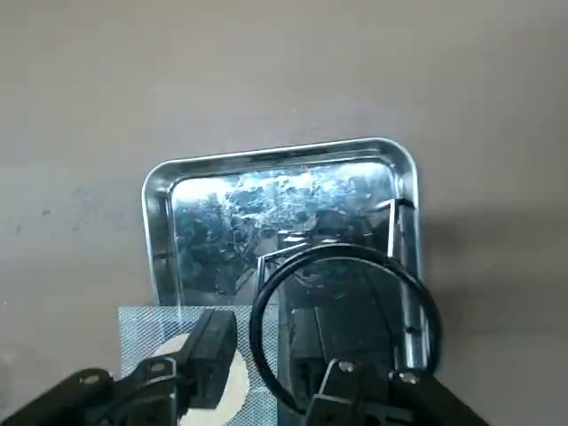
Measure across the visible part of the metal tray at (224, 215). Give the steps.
True span ≈ 20.6 cm
Edge pixels: (147, 239), (418, 208)
Span in pixels = √((418 − 147)² + (239 − 208)²) = 273 px
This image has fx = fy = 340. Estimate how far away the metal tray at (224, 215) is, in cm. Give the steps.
Depth = focal length × true span ÷ span in pixels = 340 × 20.6 ÷ 273 = 25.7 cm
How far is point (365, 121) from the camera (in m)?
0.255
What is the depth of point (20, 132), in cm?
30.2
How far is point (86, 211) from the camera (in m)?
0.298
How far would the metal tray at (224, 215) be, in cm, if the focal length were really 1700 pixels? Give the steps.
Depth = focal length × true span ÷ span in pixels = 1700 × 20.6 ÷ 273 = 128.3 cm
